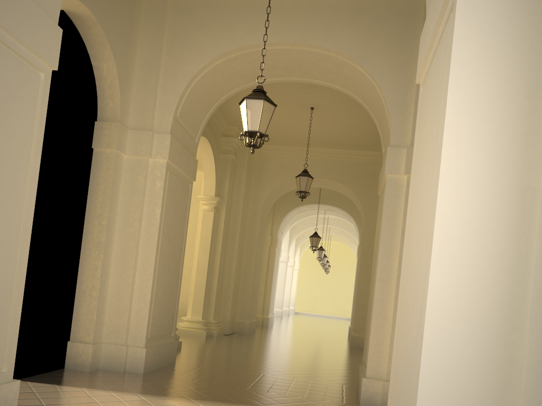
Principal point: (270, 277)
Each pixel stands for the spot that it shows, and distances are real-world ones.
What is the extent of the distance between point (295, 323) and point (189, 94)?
17954mm

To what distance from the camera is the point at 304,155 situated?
52.3 ft

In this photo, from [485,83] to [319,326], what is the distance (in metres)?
22.5

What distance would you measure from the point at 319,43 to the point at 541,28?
5.38 m

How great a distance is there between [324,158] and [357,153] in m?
1.10

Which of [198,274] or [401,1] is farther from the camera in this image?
[198,274]

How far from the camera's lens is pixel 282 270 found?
29597 millimetres

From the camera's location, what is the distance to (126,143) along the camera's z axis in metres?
7.69

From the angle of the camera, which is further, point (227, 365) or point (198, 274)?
point (198, 274)

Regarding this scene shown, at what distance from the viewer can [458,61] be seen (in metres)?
2.72

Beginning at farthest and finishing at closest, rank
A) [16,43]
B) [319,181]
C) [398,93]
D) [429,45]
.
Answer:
[319,181], [398,93], [16,43], [429,45]

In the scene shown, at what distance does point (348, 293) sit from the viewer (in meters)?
41.9

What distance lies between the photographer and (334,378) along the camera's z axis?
9.14 m

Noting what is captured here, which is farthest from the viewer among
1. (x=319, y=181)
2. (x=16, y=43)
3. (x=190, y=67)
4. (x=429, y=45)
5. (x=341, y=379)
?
(x=319, y=181)

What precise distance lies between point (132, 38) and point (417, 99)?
15.4 feet

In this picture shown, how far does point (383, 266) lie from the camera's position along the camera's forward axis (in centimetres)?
712

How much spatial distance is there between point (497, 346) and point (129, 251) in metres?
6.26

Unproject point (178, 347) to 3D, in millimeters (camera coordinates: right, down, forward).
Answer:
(-2168, 1641, 10820)

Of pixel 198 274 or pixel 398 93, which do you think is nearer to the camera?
pixel 398 93

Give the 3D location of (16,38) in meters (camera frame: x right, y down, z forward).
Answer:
(-2.27, -2.13, 4.14)

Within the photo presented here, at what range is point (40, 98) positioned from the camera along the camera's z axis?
457cm

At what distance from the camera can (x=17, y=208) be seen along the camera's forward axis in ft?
14.4

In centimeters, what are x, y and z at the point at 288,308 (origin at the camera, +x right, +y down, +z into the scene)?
(127, 227, 3330)
